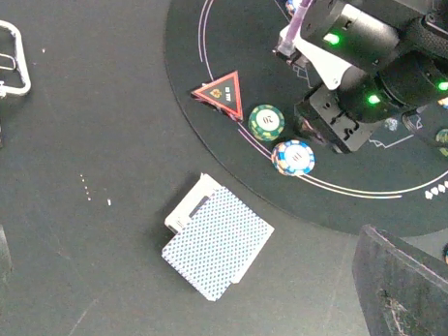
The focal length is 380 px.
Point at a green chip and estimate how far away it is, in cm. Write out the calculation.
Location: (267, 121)
Opposite edges: (249, 122), (283, 122)
Size in the image = 283 − 249 = 34 px
Actual size ≈ 4.1 cm
Distance from the camera = focal length × actual size ÷ size in the image = 380 × 4.1 ÷ 34 = 45.8 cm
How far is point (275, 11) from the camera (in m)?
0.538
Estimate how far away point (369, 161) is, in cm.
44.9
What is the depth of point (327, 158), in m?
0.444
